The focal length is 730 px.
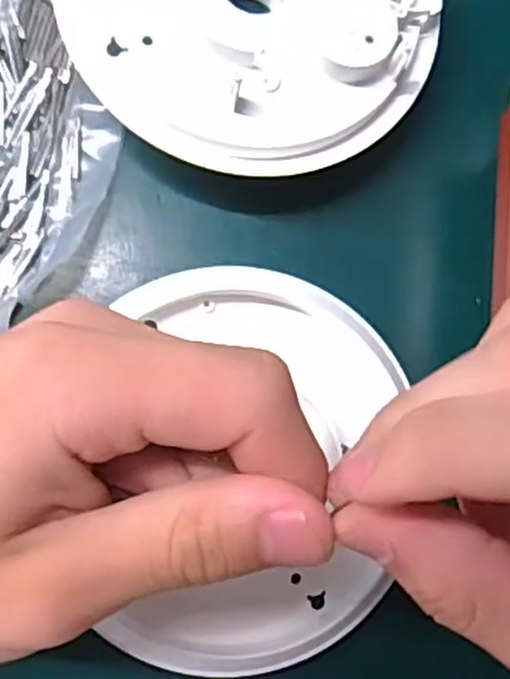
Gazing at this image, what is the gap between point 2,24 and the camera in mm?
247

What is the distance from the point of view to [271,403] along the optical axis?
0.437 feet

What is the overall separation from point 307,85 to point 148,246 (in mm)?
76

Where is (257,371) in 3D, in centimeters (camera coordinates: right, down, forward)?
(0.0, 0.6, 13.3)

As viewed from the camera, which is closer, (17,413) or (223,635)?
(17,413)

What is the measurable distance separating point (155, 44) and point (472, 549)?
177mm

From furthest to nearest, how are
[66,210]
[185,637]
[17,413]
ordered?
[66,210], [185,637], [17,413]

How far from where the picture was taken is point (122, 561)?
13.3 cm

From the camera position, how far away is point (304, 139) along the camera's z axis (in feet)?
0.774

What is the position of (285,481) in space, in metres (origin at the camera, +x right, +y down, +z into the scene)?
(0.006, 0.027, 0.136)

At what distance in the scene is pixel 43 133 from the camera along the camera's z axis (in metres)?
0.249

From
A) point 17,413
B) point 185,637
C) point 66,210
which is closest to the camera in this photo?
point 17,413

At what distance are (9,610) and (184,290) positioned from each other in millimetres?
123

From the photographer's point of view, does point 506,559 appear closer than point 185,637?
Yes

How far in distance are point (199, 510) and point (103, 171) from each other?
15.4 centimetres

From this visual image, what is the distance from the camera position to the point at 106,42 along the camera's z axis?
0.742 feet

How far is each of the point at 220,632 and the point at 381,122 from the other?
0.173 meters

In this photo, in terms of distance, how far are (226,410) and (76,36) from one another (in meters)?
0.152

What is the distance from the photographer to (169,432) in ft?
0.427

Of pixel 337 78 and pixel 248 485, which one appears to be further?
pixel 337 78

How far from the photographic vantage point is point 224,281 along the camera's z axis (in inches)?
9.22

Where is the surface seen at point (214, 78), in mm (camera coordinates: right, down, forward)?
(-13, -82, 229)

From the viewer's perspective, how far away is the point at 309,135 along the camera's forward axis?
0.236 m
